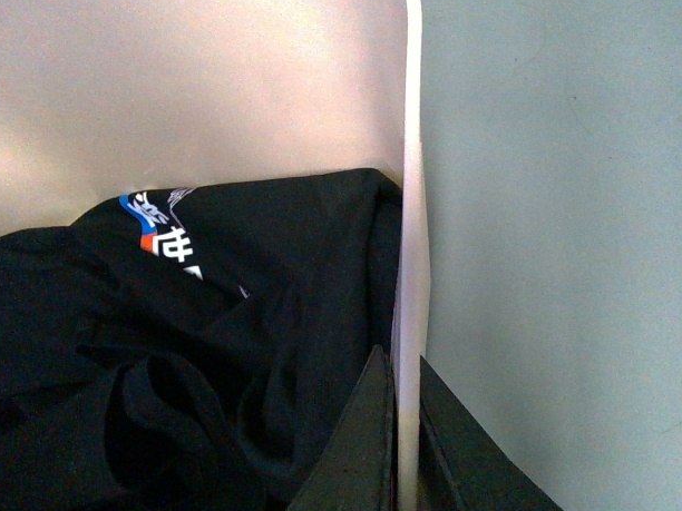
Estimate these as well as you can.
(1) Tell me the distance between the camera and the spot at pixel 553,18.
Solution: approximately 36.9 cm
(2) Tell me the distance between the camera and the spot at pixel 636,498.
Solution: approximately 26.1 cm
(3) Tell me the distance between the camera and the spot at pixel 69,220.
Solution: approximately 31.8 cm
(4) Tell me the distance between the camera and the spot at pixel 644,149.
Solution: approximately 32.3 cm
(5) Tell me the distance between the camera and the spot at pixel 268,409.
Solution: approximately 22.5 cm
(6) Tell me the distance between the camera and the spot at pixel 604,311.
Solution: approximately 29.8 cm
(7) I'd like the distance from the camera to the spot at pixel 678,214.
Solution: approximately 30.6 cm
(8) Between the spot at pixel 268,409 and the spot at pixel 553,18, how far is it?
Solution: approximately 38.0 cm
